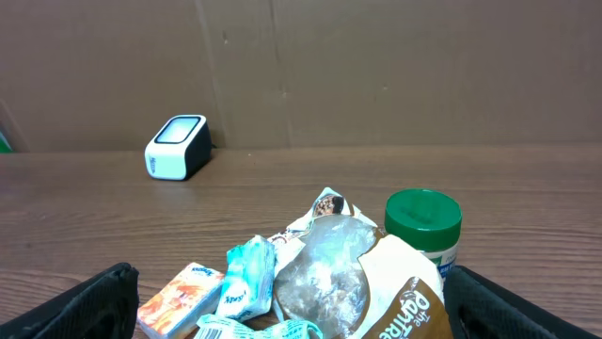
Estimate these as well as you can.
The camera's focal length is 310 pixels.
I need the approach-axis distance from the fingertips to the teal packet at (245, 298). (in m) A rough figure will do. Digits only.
0.13
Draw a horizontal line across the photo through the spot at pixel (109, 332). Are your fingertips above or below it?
above
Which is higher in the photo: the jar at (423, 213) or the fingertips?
the jar at (423, 213)
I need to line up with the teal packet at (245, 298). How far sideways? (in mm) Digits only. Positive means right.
-47
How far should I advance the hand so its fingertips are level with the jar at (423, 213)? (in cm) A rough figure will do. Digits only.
16
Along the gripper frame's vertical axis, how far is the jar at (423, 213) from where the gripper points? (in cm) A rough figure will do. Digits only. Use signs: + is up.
-8
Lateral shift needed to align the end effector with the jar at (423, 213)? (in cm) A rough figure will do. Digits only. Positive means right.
11
